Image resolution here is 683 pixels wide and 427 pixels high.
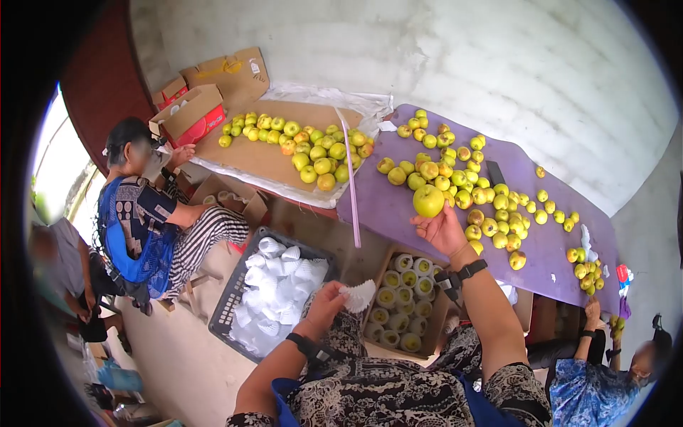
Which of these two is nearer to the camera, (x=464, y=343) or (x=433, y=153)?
(x=464, y=343)

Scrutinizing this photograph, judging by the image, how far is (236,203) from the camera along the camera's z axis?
898 mm

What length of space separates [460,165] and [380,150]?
1.215 ft

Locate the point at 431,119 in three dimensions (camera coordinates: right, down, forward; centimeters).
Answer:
(35.7, -51.5, 99.4)

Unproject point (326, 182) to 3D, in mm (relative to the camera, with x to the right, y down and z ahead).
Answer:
(-121, -128, 726)

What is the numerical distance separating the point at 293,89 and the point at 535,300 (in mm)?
1929

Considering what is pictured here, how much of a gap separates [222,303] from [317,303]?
0.459m

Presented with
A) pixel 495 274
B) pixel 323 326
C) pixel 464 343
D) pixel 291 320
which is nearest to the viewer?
pixel 323 326

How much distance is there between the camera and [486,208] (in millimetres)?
754

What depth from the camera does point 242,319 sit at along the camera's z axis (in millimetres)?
673

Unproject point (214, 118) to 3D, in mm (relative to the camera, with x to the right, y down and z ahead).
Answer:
(-870, -599, 961)

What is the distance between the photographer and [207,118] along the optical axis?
91.0 centimetres

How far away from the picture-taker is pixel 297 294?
729mm

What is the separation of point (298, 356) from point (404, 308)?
59.5cm

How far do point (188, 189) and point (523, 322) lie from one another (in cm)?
203.0

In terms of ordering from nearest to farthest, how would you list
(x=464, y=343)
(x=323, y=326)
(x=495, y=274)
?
(x=323, y=326), (x=464, y=343), (x=495, y=274)

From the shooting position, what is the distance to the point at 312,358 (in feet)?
1.307

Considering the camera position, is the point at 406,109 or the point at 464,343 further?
the point at 406,109

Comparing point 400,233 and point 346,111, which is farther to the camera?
point 346,111

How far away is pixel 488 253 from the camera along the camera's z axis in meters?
0.658

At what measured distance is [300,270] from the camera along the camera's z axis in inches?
30.39

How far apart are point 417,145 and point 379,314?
0.747 m

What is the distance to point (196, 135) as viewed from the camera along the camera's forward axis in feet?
2.848
